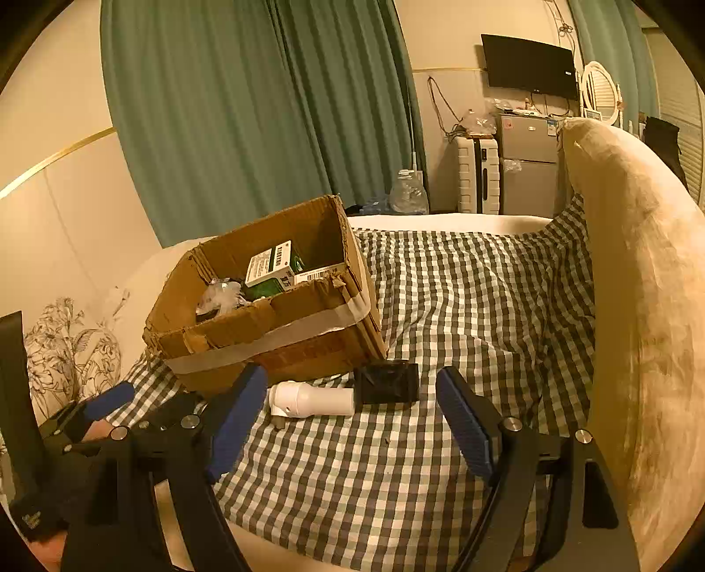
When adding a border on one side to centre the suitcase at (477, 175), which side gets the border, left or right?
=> Right
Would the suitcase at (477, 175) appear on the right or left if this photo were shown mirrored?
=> Left
